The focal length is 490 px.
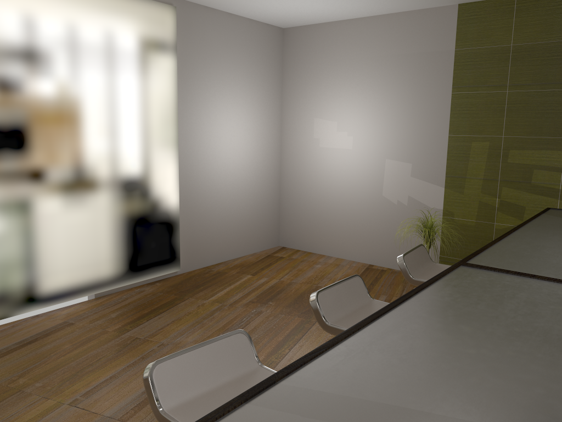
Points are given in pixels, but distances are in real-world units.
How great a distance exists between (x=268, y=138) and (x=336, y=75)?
1109 millimetres

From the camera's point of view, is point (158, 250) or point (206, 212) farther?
point (206, 212)

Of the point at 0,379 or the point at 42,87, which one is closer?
the point at 0,379

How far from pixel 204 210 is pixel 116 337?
202 centimetres

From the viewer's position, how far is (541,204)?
4.47 meters

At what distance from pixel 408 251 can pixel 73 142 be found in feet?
9.35

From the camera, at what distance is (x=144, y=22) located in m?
4.41

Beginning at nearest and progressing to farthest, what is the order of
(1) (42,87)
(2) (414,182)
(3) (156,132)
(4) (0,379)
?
(4) (0,379), (1) (42,87), (3) (156,132), (2) (414,182)

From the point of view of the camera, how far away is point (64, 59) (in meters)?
3.87

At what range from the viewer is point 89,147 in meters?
4.13

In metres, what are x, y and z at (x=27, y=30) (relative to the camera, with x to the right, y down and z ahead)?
(-1.89, -1.35, 3.63)

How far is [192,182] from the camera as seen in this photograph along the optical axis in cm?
513

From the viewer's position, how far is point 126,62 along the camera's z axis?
432 centimetres

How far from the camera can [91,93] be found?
409 cm

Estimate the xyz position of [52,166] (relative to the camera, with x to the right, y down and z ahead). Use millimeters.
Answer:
(-1828, -354, 3902)

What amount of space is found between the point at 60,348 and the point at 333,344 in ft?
9.96

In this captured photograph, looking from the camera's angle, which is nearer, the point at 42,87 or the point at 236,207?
the point at 42,87

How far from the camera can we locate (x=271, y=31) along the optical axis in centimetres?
584

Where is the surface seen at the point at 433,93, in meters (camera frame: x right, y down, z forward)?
(1.56, -1.19, 4.96)

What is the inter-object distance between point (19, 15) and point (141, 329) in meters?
2.49

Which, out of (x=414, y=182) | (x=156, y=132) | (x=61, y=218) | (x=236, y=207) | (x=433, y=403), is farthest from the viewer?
(x=236, y=207)

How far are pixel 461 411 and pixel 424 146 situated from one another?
4.66 m

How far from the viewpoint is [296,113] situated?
19.8 feet
